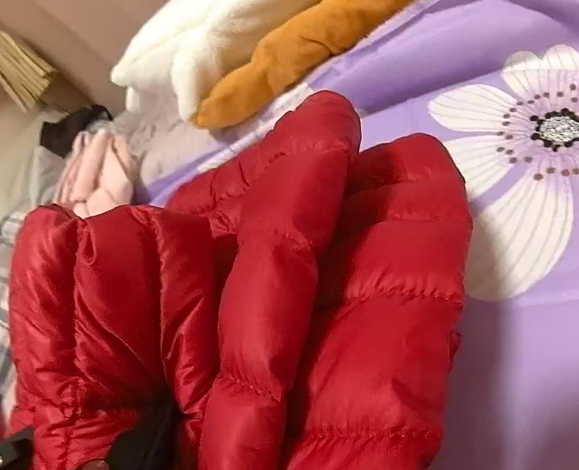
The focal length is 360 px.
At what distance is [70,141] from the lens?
1.173 metres

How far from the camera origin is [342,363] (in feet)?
0.268

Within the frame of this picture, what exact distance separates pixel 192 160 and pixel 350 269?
448mm

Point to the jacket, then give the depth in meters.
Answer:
[256, 329], 0.081 meters

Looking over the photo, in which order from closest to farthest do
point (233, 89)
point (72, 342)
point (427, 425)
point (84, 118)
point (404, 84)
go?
point (427, 425) < point (72, 342) < point (404, 84) < point (233, 89) < point (84, 118)

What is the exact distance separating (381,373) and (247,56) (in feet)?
1.330

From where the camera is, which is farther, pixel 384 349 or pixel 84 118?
pixel 84 118

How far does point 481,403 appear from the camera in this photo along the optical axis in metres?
0.120

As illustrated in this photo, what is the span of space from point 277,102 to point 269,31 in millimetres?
91

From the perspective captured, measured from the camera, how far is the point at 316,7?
32.4 cm

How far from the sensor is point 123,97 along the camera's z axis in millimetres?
1401

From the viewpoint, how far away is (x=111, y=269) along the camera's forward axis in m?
0.091

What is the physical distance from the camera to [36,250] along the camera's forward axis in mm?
91

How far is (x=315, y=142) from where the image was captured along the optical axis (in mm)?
112

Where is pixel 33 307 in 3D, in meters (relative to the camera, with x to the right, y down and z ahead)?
(-0.078, 0.019, 0.089)

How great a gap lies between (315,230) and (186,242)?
3.8 cm

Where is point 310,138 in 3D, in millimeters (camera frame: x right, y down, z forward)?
(7, -31, 114)

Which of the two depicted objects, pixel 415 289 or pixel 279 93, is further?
pixel 279 93
